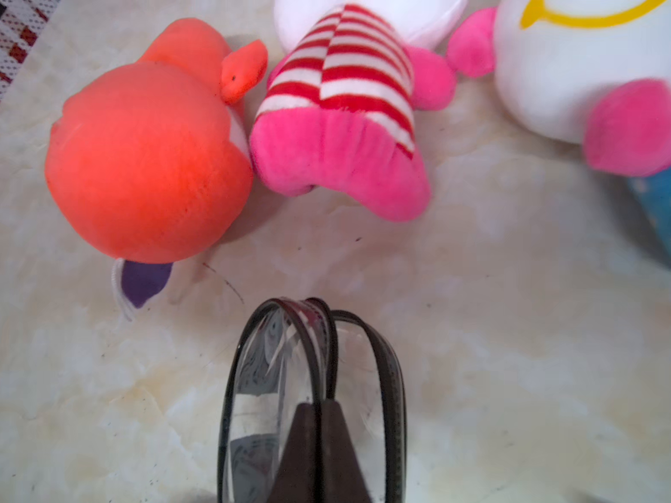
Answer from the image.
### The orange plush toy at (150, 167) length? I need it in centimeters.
15.3 cm

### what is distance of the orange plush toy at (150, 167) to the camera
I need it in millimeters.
137 mm

